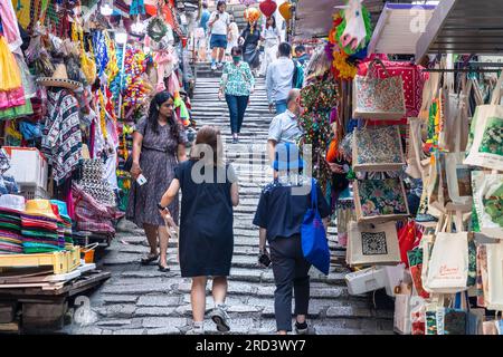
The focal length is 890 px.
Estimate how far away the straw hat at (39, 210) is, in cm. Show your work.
Opposite edges: (24, 210), (58, 216)
Real size ≈ 30.3 cm
Apparent size = √((58 - 24)² + (216 - 210)²) = 35 px
Depth = focal length · real size / apparent size = 890 · 30.3 / 35 = 770.5 cm
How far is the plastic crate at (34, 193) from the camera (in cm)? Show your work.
Opposite edges: (20, 192), (47, 192)
Real size ≈ 27.6 cm
Apparent size = 47 - 20 = 27 px
Depth = focal length · real size / apparent size = 890 · 27.6 / 27 = 909.8 cm
